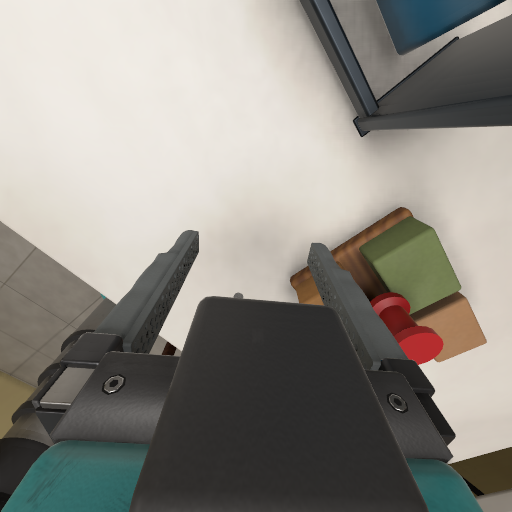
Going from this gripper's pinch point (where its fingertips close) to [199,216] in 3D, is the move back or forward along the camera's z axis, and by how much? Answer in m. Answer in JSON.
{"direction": "forward", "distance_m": 0.102}

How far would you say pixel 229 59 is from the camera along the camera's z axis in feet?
0.67

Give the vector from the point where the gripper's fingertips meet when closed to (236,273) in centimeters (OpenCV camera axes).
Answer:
(-2.5, 3.0, 14.0)

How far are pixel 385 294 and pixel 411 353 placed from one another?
61mm

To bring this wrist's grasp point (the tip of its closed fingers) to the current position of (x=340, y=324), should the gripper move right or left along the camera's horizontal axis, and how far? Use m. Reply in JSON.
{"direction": "right", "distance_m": 0.018}

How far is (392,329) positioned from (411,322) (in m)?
0.02

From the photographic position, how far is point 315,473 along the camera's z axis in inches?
0.99

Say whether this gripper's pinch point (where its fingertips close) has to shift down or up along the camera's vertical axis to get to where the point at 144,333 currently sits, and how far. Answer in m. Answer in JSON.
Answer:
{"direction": "down", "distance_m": 0.035}

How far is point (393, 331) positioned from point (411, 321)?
2.0 centimetres

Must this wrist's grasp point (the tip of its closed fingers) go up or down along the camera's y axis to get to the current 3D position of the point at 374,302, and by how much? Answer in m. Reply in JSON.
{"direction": "down", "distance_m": 0.058}

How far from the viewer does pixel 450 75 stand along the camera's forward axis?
145 mm

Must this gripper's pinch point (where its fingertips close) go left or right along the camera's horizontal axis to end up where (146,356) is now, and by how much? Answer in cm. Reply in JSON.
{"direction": "left", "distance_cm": 2.7}

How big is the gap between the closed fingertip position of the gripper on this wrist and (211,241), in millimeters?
130

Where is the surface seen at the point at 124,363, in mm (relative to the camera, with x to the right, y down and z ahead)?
(-33, 27, 57)

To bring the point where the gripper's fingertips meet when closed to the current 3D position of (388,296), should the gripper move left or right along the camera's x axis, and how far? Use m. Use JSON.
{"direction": "right", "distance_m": 0.144}

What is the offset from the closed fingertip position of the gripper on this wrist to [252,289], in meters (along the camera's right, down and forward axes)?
(-0.004, 0.054, 0.152)

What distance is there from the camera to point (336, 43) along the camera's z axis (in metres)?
0.18

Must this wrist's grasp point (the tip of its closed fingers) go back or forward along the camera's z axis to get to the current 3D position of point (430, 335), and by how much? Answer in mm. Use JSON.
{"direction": "forward", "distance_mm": 33}

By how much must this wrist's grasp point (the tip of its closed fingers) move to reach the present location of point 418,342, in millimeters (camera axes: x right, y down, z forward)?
(147, 84, 37)

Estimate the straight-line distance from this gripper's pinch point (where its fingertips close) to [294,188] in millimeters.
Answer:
119
